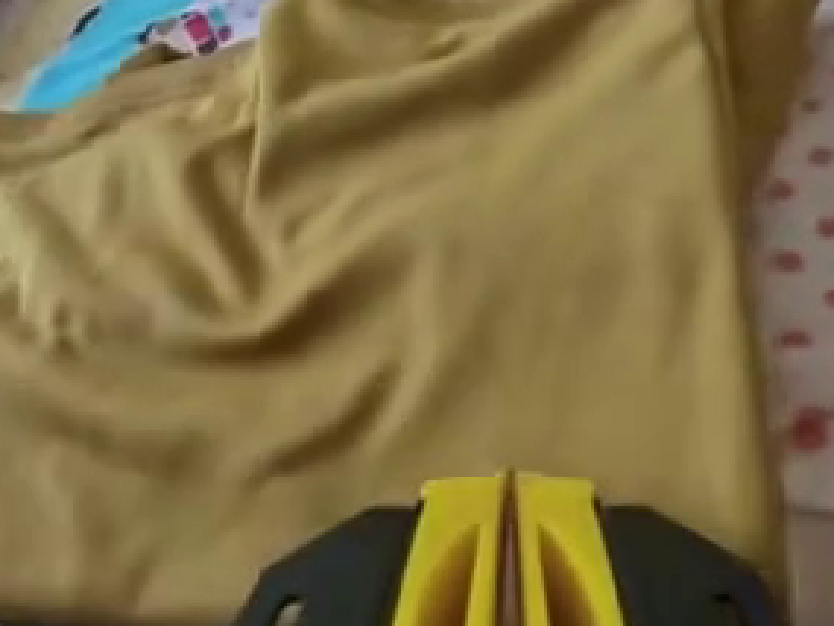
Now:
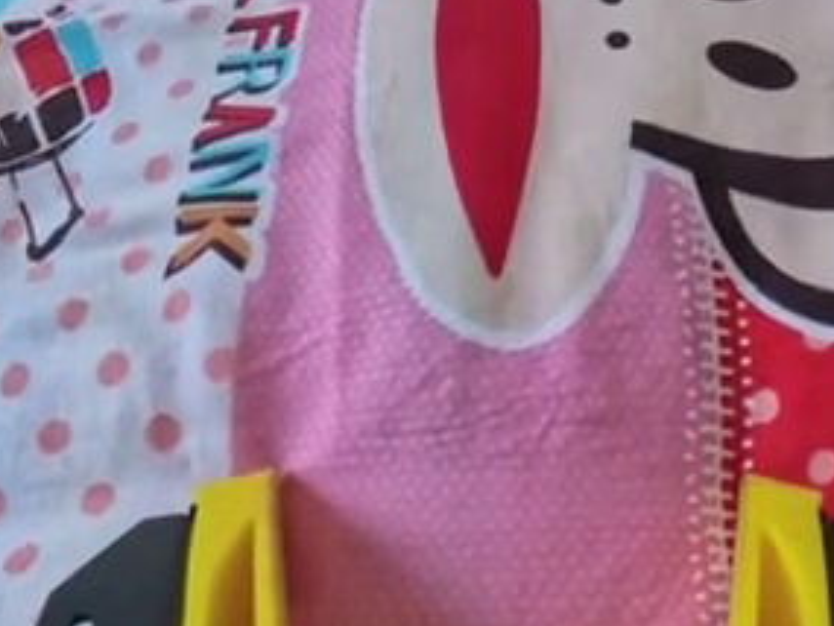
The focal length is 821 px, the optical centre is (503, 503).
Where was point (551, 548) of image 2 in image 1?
hidden
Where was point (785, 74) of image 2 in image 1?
out of view
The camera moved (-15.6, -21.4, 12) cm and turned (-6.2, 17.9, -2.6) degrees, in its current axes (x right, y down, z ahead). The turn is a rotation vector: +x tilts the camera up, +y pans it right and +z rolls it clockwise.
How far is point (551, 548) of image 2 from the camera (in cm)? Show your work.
Same point in image 1: hidden, so can't triangulate
Estimated depth ≈ 15.9 cm
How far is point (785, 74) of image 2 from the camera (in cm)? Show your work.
Same point in image 1: out of view, so can't triangulate
Estimated depth ≈ 21.1 cm
